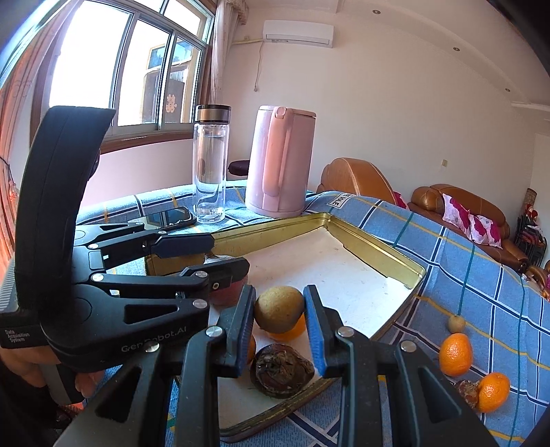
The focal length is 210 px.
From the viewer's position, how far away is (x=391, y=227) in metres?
0.36

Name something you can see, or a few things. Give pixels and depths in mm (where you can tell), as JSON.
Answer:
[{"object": "bench", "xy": [481, 275]}, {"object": "small pale round fruit", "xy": [456, 324]}, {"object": "round tan fruit", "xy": [279, 308], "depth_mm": 102}, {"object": "gold-rimmed tray", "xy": [375, 256], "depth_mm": 286}]

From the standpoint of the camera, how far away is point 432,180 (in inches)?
84.13

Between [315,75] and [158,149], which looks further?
[315,75]

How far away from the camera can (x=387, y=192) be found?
3.790 feet

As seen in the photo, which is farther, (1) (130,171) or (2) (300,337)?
(1) (130,171)

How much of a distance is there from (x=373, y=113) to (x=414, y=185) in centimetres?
103.4

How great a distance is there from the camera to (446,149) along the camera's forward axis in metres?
1.91

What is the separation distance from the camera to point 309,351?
0.17 meters

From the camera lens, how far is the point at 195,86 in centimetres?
163.5

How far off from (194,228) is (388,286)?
323 mm

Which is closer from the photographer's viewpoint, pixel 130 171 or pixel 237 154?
pixel 130 171

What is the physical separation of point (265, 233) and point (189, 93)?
2.21 m

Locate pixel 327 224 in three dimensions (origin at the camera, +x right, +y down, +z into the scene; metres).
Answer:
(0.084, -0.021, 0.350)

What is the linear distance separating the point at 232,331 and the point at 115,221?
0.39m

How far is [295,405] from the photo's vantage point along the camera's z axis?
9.9 cm

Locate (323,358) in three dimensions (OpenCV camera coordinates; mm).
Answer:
(17, 45, 67)

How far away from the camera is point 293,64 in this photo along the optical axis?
182.4cm
